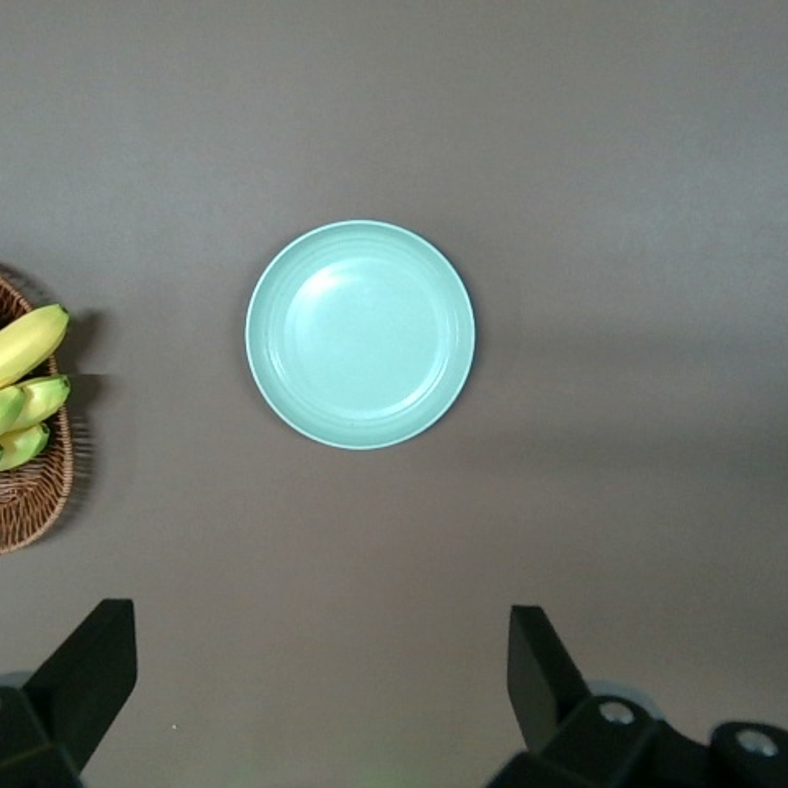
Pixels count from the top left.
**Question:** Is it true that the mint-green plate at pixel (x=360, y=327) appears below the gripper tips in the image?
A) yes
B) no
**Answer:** B)

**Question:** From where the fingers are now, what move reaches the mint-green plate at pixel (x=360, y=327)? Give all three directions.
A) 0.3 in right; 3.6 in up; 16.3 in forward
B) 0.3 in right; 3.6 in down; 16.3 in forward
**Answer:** A)

